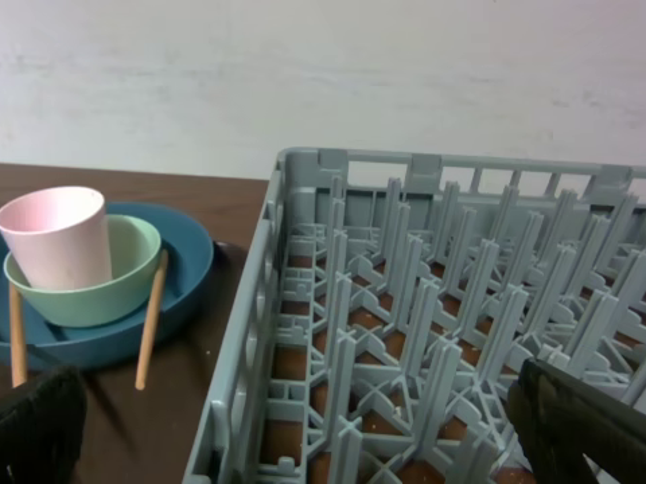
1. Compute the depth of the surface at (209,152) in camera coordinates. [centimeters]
60.0
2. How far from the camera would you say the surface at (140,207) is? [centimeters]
40.7
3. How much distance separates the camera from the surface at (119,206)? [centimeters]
40.4
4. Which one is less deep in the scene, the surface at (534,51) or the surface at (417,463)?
surface at (417,463)
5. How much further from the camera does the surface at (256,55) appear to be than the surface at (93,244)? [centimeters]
22.9
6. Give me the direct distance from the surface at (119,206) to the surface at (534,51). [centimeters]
51.5
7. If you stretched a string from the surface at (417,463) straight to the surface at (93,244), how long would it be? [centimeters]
26.3
